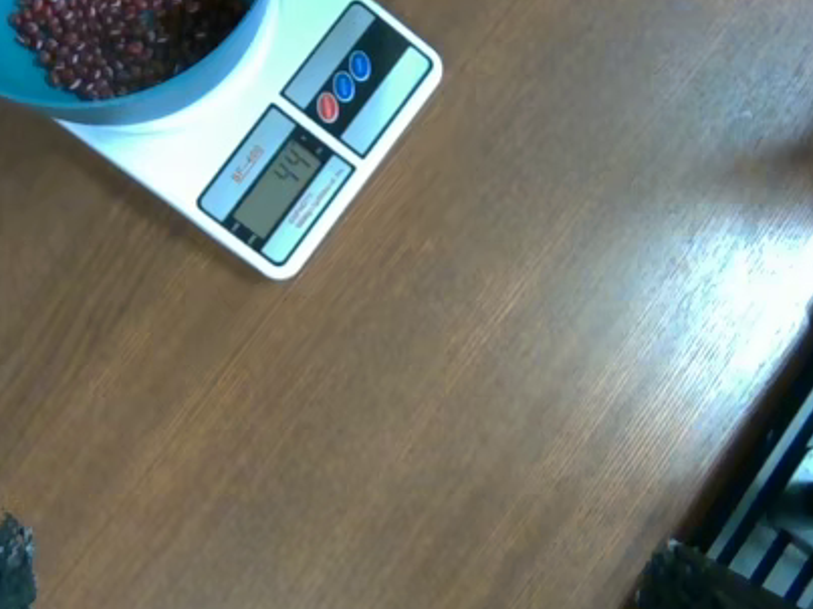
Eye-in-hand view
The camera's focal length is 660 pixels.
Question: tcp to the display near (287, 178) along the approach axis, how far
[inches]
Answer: The display near (287, 178) is 10.9 in ahead.

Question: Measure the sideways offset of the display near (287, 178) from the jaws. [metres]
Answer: Looks like 0.032 m to the left.

